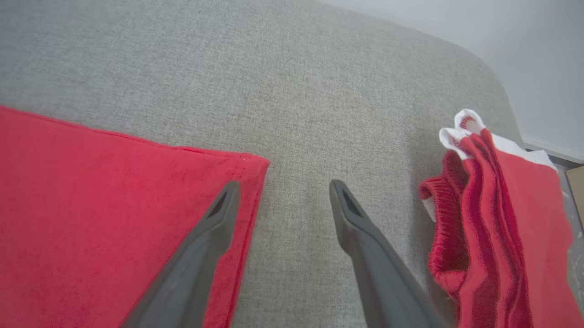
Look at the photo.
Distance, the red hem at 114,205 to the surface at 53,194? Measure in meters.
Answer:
0.031 m.
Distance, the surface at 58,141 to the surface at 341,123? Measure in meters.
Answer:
0.175 m.
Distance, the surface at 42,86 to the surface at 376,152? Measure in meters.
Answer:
0.220 m.
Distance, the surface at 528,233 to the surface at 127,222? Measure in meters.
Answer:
0.216 m.
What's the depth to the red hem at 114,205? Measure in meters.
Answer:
0.115 m.
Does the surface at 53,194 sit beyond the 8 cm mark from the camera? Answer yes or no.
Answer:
Yes.
